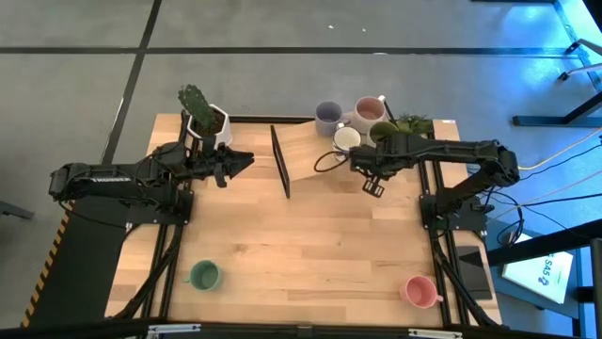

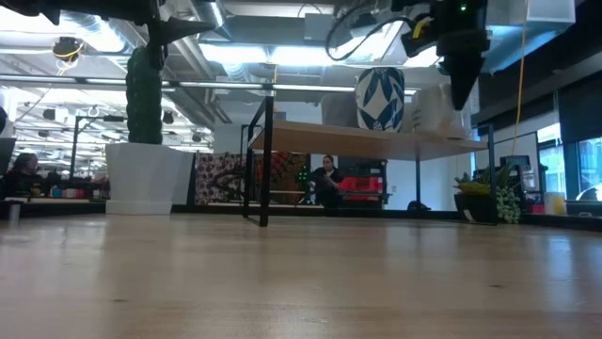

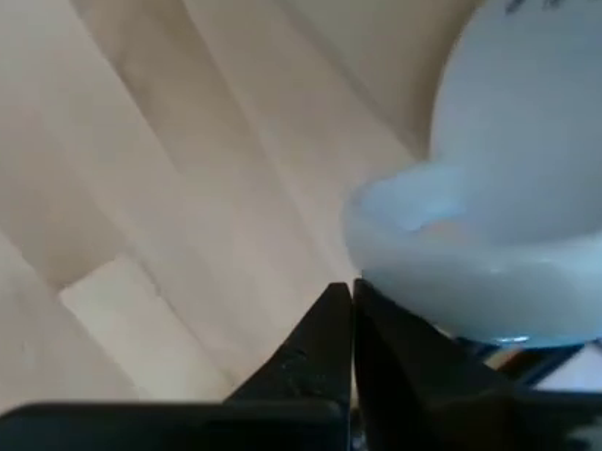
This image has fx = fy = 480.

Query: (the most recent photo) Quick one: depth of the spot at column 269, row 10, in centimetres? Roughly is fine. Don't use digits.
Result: twenty-six centimetres
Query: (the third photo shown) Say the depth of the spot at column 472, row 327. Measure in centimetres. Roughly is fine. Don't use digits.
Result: nine centimetres
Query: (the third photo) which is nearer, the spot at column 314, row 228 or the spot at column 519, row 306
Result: the spot at column 519, row 306
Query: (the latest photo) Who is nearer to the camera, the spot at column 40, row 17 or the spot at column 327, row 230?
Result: the spot at column 40, row 17
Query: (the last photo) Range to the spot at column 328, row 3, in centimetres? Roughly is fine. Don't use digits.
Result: twenty-seven centimetres
